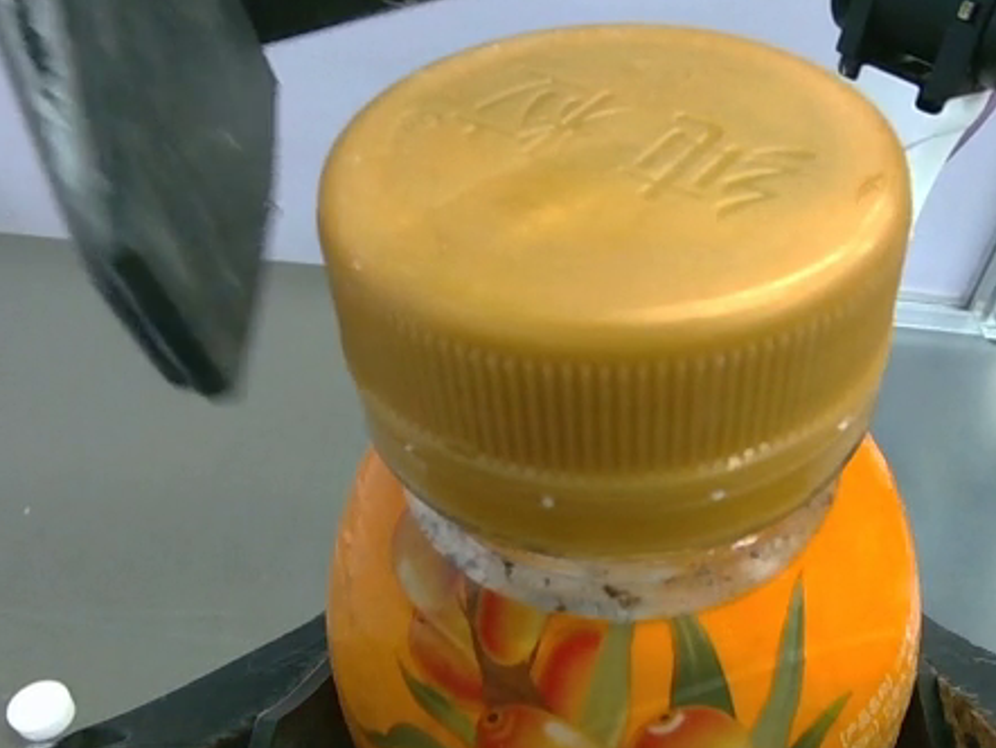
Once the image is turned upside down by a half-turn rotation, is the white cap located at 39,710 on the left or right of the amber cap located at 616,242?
Right.
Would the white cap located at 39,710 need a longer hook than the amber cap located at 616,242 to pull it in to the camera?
Yes.
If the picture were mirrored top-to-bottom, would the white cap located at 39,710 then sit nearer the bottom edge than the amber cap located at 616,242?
No.
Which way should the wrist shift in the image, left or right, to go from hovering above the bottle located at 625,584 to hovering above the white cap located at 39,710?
Left.
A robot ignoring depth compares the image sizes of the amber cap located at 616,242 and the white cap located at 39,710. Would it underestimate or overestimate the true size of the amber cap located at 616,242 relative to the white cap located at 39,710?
Overestimate.
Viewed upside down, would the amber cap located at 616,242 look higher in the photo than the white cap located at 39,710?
No.
